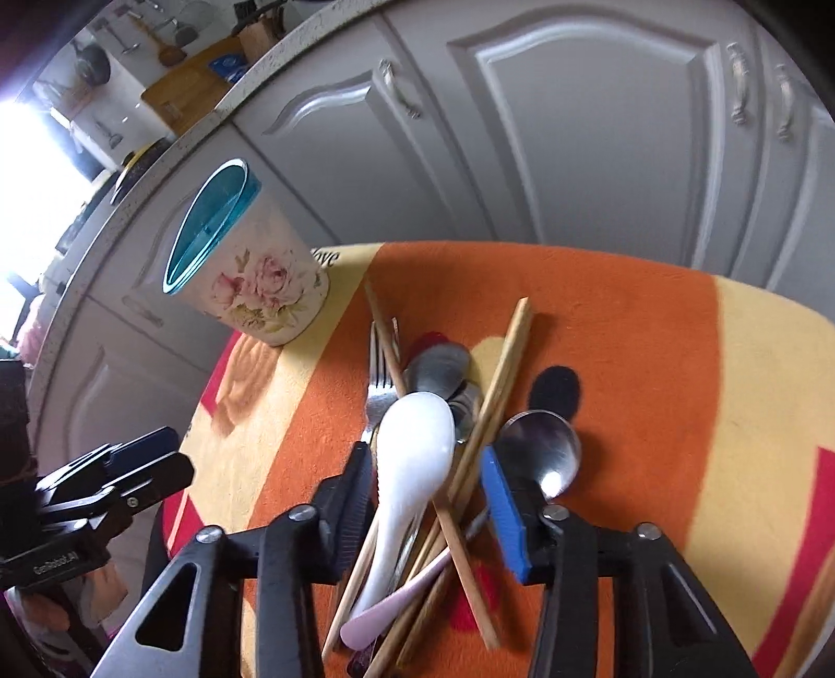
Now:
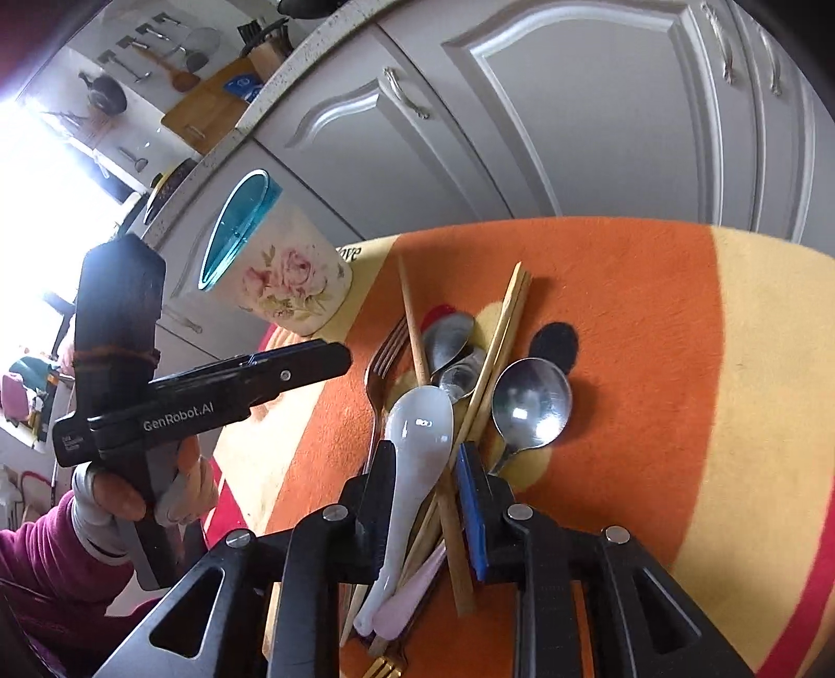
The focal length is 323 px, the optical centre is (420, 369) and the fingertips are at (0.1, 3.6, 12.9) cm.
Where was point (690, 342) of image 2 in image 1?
[690, 395]
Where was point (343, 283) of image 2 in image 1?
[319, 292]
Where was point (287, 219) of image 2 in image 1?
[265, 220]
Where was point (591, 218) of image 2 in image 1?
[597, 254]
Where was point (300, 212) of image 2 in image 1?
[279, 212]
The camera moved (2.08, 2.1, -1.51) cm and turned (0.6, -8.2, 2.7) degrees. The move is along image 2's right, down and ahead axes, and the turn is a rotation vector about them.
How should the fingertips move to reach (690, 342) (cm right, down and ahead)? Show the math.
Match in image 1: (690, 395)
Lens distortion: too large to triangulate
Depth by eye ≈ 11.2 cm
Right of the camera ≈ 12.7 cm
Down from the camera ≈ -1.3 cm
Offset = (right, down, depth) - fingertips = (12.7, -1.3, 11.2) - (0.1, 3.6, 12.9) = (12.6, -4.9, -1.7) cm
Is that point where the fingertips would close? no
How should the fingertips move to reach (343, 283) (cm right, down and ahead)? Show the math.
Match in image 1: (319, 292)
Lens distortion: too large to triangulate
Depth by eye ≈ 29.1 cm
Right of the camera ≈ -7.3 cm
Down from the camera ≈ -8.2 cm
Offset = (right, down, depth) - fingertips = (-7.3, -8.2, 29.1) - (0.1, 3.6, 12.9) = (-7.4, -11.8, 16.2) cm
Is that point where the fingertips would close? no
